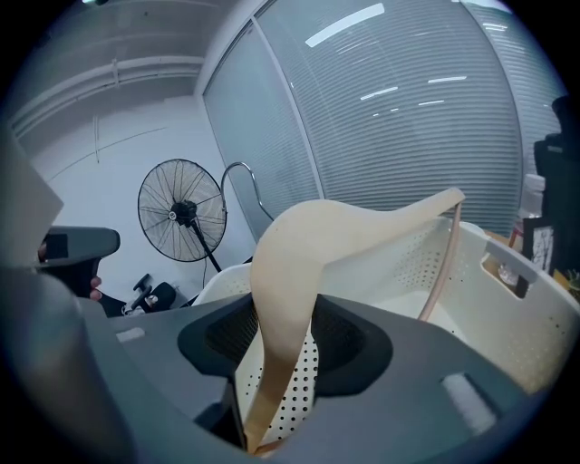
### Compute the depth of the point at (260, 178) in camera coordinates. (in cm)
108.8 cm

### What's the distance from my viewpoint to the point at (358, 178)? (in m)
0.616 m

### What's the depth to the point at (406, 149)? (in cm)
41.5 cm

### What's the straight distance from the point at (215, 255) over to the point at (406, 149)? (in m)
1.827 m

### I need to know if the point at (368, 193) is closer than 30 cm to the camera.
No

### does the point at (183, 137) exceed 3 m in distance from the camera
No

